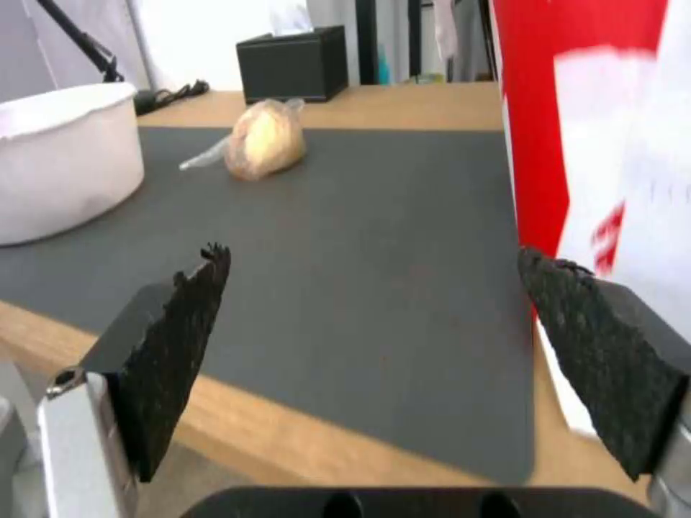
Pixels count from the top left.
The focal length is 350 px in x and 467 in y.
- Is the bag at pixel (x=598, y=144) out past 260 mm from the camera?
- no
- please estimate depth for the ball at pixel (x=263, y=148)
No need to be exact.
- It's roughly 440 mm from the lens.
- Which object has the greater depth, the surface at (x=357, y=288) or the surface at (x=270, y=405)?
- The more distant is the surface at (x=357, y=288).
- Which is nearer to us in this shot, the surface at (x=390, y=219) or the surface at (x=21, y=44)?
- The surface at (x=390, y=219) is nearer the lens.
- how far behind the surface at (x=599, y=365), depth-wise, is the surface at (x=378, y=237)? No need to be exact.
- The gap is 235 mm.
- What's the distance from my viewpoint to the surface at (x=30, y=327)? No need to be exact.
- Approximately 285 mm.
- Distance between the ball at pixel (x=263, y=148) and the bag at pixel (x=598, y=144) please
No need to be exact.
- They're about 368 mm apart.
